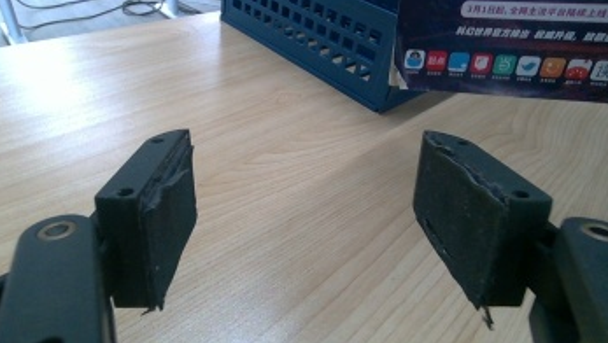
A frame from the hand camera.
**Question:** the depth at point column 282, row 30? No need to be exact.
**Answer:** Point column 282, row 30 sits about 41 cm away.

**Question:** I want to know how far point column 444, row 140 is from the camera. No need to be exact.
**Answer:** Approximately 10 cm.

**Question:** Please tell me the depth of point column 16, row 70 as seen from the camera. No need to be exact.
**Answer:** Around 32 cm.

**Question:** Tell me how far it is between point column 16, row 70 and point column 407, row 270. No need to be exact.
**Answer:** Looks like 36 cm.

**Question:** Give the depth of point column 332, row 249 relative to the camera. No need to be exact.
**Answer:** 24 cm or so.

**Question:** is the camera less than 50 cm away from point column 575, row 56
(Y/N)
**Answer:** Y

